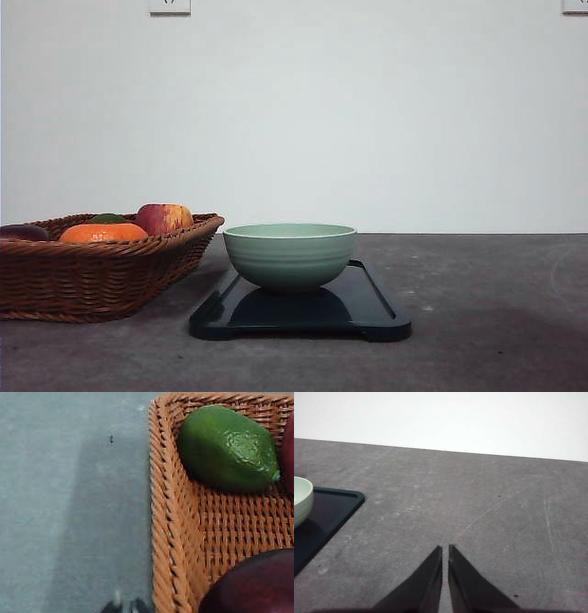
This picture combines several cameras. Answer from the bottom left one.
### What depth would a depth sensor at the camera report for the lime near (227, 448) in mm? A rough figure will do.
344 mm

### Longest visible extent of the lime near (227, 448) in mm? A rough figure will do.
81 mm

### What distance separates the wicker basket near (185, 564) from the camera in mm? A rough figure will do.
228 mm

